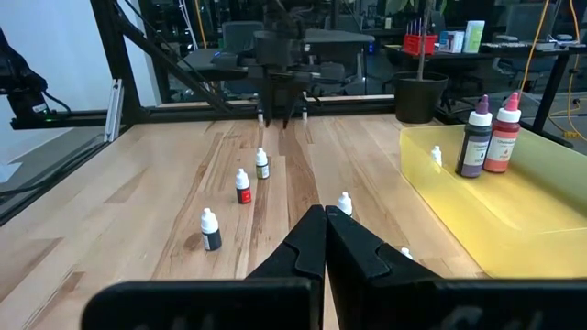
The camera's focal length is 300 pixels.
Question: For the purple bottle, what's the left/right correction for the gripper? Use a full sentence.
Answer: For the fingers to line up with the purple bottle, the hand should shift 24.7 cm to the right.

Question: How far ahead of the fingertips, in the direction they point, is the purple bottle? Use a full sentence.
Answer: To be level with the purple bottle, the gripper must still advance 31.6 cm.

